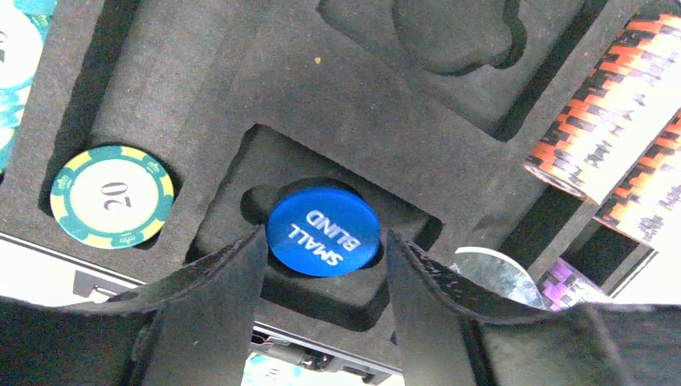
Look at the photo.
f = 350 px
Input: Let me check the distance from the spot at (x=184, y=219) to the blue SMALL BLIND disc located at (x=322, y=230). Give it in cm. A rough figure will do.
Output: 5 cm.
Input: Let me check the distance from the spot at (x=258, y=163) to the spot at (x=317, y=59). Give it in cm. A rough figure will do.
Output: 5 cm.
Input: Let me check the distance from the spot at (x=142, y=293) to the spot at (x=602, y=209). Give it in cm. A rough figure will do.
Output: 19 cm.
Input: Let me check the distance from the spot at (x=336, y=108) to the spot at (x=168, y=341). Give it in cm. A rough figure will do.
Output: 9 cm.
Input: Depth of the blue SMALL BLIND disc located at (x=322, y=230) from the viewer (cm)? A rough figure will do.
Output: 14 cm.
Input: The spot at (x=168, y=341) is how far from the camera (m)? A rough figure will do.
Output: 0.07 m.
